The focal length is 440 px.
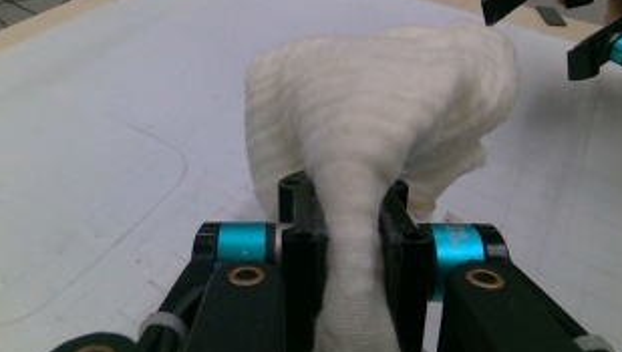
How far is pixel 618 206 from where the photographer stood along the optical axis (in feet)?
0.91

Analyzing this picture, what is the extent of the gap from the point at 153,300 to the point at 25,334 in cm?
5.8

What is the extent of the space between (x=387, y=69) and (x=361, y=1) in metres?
0.39

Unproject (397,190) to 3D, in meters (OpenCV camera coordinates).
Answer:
(0.019, 0.003, 0.099)

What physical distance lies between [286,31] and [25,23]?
256mm

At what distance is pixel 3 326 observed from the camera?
19.3cm

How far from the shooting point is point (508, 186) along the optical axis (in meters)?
0.28

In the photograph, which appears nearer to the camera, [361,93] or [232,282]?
[232,282]

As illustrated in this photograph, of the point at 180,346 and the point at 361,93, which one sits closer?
the point at 180,346

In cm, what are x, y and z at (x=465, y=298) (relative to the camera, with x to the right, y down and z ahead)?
(2.3, 1.8, 6.5)

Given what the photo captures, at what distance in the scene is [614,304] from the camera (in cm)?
22.7

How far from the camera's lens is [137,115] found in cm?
30.8

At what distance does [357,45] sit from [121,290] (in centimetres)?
16.7

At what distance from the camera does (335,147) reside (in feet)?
0.32

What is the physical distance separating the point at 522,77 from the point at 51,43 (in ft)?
1.33

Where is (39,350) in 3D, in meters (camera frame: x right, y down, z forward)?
(-0.121, 0.078, 0.187)

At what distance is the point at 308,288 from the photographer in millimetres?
80

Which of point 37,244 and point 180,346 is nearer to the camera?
point 180,346

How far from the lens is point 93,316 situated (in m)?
0.20

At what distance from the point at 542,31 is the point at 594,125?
166 mm

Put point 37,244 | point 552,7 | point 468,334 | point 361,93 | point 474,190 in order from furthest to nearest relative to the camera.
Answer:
point 552,7
point 474,190
point 37,244
point 361,93
point 468,334

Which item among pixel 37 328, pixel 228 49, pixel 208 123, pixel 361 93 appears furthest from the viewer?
pixel 228 49

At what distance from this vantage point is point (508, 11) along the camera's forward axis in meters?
0.31
